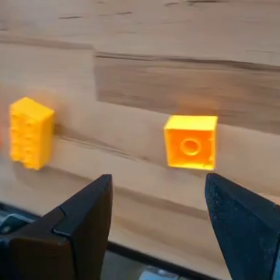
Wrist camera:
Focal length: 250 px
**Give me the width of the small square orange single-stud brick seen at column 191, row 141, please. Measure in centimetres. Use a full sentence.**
A grasp on the small square orange single-stud brick seen at column 191, row 141 requires a jaw opening of about 3.4 cm.

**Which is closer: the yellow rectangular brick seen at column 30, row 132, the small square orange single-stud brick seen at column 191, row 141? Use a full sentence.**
When the yellow rectangular brick seen at column 30, row 132 and the small square orange single-stud brick seen at column 191, row 141 are compared by distance to the camera, the closer is the small square orange single-stud brick.

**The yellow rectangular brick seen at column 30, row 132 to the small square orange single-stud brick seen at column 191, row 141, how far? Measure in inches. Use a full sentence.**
The distance from the yellow rectangular brick seen at column 30, row 132 to the small square orange single-stud brick seen at column 191, row 141 is 5.6 in.

